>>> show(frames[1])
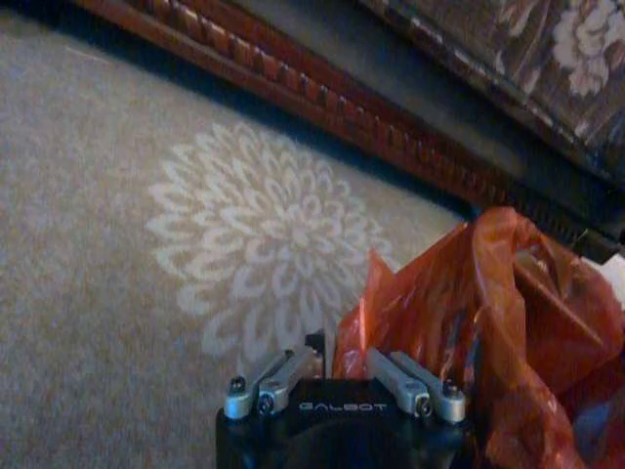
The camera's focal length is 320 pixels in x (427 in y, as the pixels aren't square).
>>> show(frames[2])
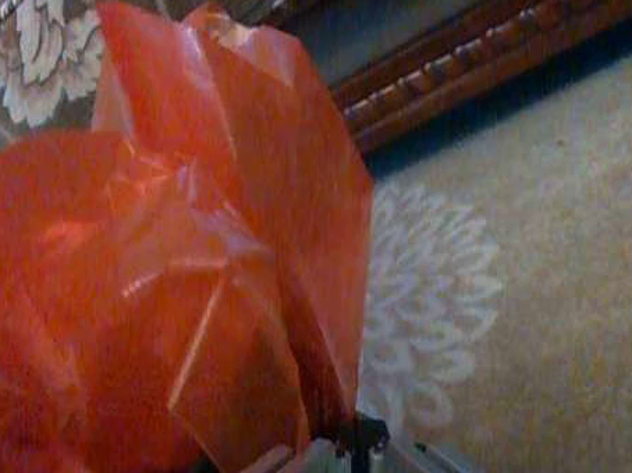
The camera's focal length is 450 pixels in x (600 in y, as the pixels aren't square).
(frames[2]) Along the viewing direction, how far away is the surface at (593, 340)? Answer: 404 mm
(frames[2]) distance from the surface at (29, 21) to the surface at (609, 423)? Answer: 700 mm
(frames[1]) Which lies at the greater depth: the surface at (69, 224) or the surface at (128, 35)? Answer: the surface at (128, 35)
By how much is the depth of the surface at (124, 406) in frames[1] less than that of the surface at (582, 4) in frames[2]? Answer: 285 mm
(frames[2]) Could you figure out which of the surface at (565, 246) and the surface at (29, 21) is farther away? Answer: the surface at (29, 21)
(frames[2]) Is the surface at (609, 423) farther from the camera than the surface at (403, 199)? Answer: nope
